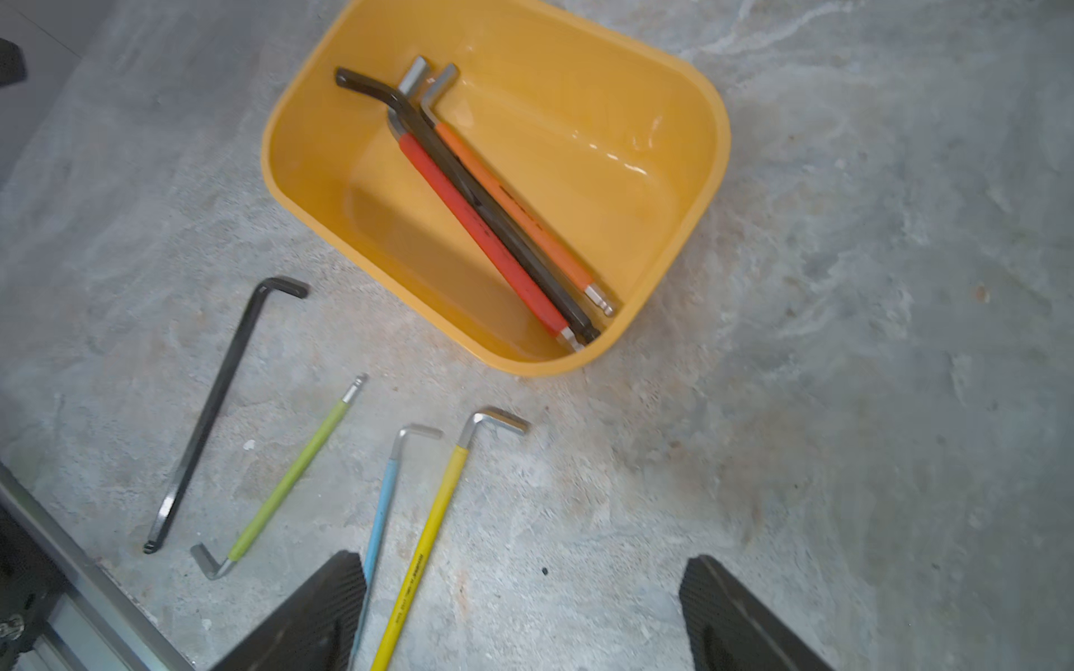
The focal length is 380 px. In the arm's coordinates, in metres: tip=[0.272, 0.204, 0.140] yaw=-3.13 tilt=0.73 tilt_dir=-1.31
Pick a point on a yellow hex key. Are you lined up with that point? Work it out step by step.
Yellow hex key: at (494, 415)
Spot straight below the gripper: (573, 500)
Error right in the image ≈ -0.046 m
Error up in the image ≈ 0.046 m
Image right, in the arm's axes = (cos(yaw), sin(yaw)) = (cos(-3.13), sin(-3.13)) = (-1.000, -0.012)
Image up, in the arm's axes = (-sin(yaw), cos(yaw)) = (0.012, -1.000)
Move = error right · image right + error up · image up = -0.046 · (-1.000, -0.012) + 0.046 · (0.012, -1.000) = (0.047, -0.045) m
Target = tip + move = (0.272, 0.204) + (0.047, -0.045) = (0.319, 0.159) m
Distance to move = √(0.047² + (-0.045)²) = 0.065 m
Lined up (within 0.02 m)? 0.065 ≥ 0.02, so no
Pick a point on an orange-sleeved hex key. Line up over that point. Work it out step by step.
Orange-sleeved hex key: at (564, 259)
Spot straight below the gripper: (573, 500)
Error right in the image ≈ 0.000 m
Error up in the image ≈ 0.133 m
Image right, in the arm's axes = (cos(yaw), sin(yaw)) = (cos(-3.13), sin(-3.13)) = (-1.000, -0.012)
Image up, in the arm's axes = (-sin(yaw), cos(yaw)) = (0.012, -1.000)
Move = error right · image right + error up · image up = 0.000 · (-1.000, -0.012) + 0.133 · (0.012, -1.000) = (0.002, -0.133) m
Target = tip + move = (0.272, 0.204) + (0.002, -0.133) = (0.274, 0.071) m
Distance to move = √(0.002² + (-0.133)²) = 0.133 m
Already lined up (within 0.02 m)? 0.133 ≥ 0.02, so no
